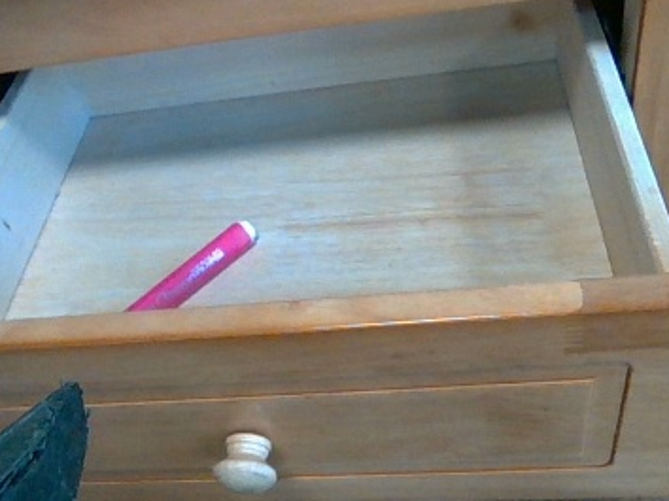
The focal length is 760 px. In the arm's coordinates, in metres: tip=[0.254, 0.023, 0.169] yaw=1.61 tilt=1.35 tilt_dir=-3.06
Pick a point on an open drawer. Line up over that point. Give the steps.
Open drawer: pixel (282, 424)
Where the gripper would land: below the picture
Offset right in the picture ≈ -0.058 m
Offset up in the picture ≈ 0.107 m
Picture right, in the arm's axes = (cos(yaw), sin(yaw)) = (cos(1.61), sin(1.61)) = (-0.039, 0.999)
Picture up, in the arm's axes = (-sin(yaw), cos(yaw)) = (-0.999, -0.039)
Move = offset right × picture right + offset up × picture up = -0.058 × (-0.039, 0.999) + 0.107 × (-0.999, -0.039) = (-0.105, -0.062) m
Goal = tip + move = (0.254, 0.023) + (-0.105, -0.062) = (0.149, -0.039) m
Length of the move = √((-0.105)² + (-0.062)²) = 0.122 m
Lined up already (within 0.02 m)? 0.122 ≥ 0.02, so no
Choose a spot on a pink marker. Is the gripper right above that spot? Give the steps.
Pink marker: pixel (195, 267)
Where the gripper would land: below the picture
Offset right in the picture ≈ -0.119 m
Offset up in the picture ≈ 0.232 m
Picture right, in the arm's axes = (cos(yaw), sin(yaw)) = (cos(1.61), sin(1.61)) = (-0.039, 0.999)
Picture up, in the arm's axes = (-sin(yaw), cos(yaw)) = (-0.999, -0.039)
Move = offset right × picture right + offset up × picture up = -0.119 × (-0.039, 0.999) + 0.232 × (-0.999, -0.039) = (-0.227, -0.128) m
Goal = tip + move = (0.254, 0.023) + (-0.227, -0.128) = (0.027, -0.105) m
Length of the move = √((-0.227)² + (-0.128)²) = 0.261 m
Lined up (within 0.02 m)? 0.261 ≥ 0.02, so no
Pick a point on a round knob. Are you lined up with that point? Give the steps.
Round knob: pixel (246, 466)
Where the gripper would land: below the picture
Offset right in the picture ≈ -0.072 m
Offset up in the picture ≈ 0.093 m
Picture right, in the arm's axes = (cos(yaw), sin(yaw)) = (cos(1.61), sin(1.61)) = (-0.039, 0.999)
Picture up, in the arm's axes = (-sin(yaw), cos(yaw)) = (-0.999, -0.039)
Move = offset right × picture right + offset up × picture up = -0.072 × (-0.039, 0.999) + 0.093 × (-0.999, -0.039) = (-0.090, -0.076) m
Goal = tip + move = (0.254, 0.023) + (-0.090, -0.076) = (0.164, -0.053) m
Length of the move = √((-0.090)² + (-0.076)²) = 0.118 m
Lined up (within 0.02 m)? 0.118 ≥ 0.02, so no
